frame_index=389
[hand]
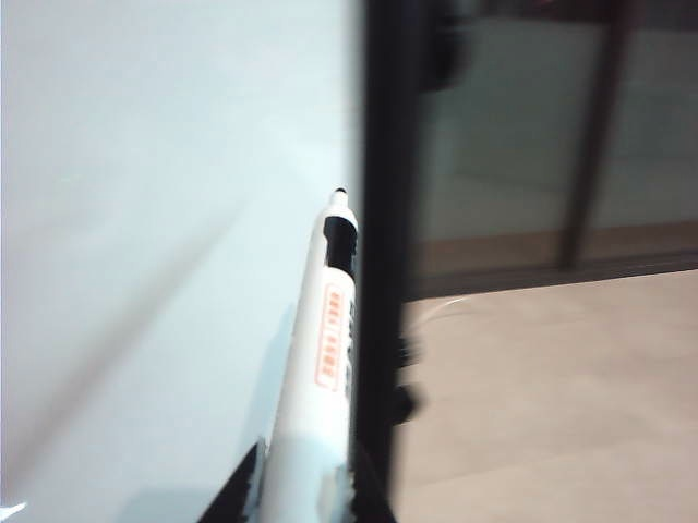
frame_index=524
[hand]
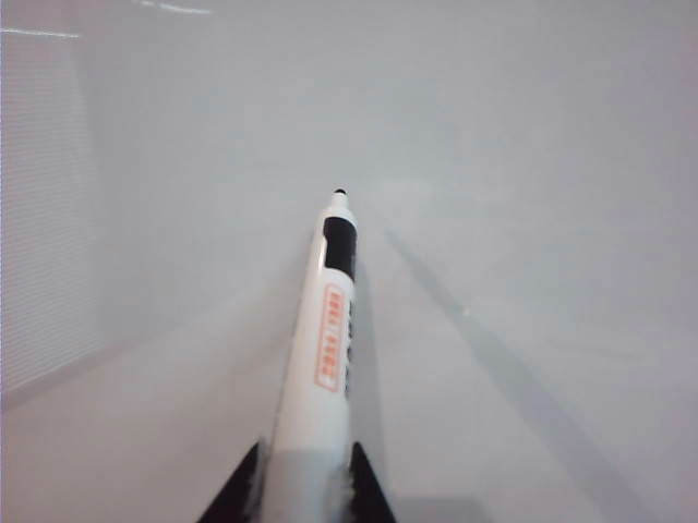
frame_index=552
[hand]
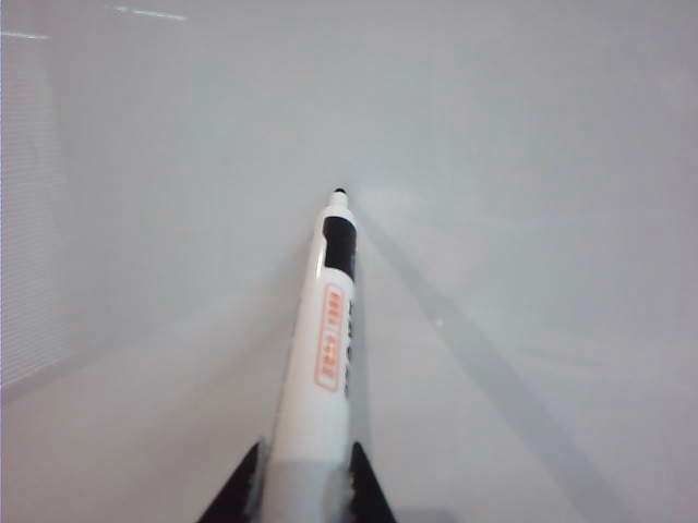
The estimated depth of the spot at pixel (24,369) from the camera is 0.34 meters.
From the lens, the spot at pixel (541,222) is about 0.17 meters away.
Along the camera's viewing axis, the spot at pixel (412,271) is 0.19 meters out.
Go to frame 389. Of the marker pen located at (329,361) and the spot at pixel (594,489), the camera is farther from the spot at pixel (594,489).
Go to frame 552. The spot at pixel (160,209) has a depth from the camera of 0.24 meters.
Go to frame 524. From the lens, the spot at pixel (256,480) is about 0.09 meters away.
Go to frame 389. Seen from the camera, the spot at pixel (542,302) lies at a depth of 2.30 meters.
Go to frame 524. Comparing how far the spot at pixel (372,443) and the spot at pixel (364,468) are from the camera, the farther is the spot at pixel (372,443).
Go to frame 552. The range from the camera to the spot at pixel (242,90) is 0.21 meters.
